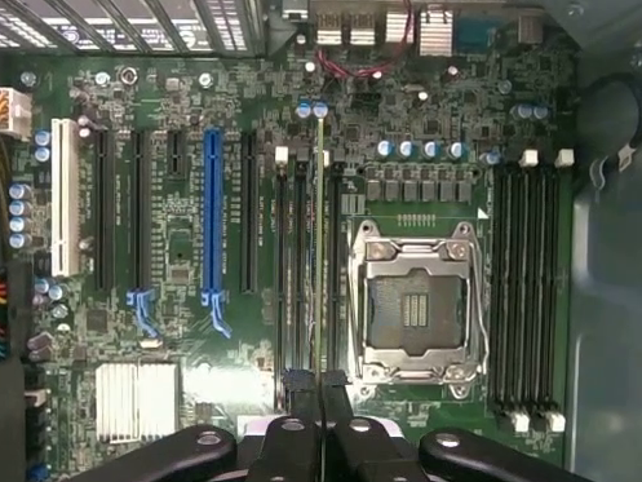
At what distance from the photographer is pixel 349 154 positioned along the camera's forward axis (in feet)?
0.959

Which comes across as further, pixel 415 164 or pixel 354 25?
pixel 415 164

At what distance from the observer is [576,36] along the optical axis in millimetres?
246

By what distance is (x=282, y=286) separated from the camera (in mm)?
293

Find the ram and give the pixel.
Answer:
(318, 237)

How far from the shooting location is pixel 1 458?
24.5cm

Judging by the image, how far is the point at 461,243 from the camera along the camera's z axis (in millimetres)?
295

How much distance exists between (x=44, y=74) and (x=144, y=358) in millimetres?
173

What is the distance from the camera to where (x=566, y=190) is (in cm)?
30.1

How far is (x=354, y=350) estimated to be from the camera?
0.976 feet

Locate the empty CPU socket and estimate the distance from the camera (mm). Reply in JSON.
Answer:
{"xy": [419, 306], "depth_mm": 297}

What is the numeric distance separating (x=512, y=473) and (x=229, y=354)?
222mm

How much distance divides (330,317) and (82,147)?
17.2cm

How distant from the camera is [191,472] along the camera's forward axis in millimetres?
90

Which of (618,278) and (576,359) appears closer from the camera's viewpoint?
(618,278)

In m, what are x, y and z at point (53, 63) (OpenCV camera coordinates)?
(-0.152, -0.101, 0.278)

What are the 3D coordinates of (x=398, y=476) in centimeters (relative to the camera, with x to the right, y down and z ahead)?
(1.3, 4.0, 8.7)

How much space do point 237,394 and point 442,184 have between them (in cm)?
16.9
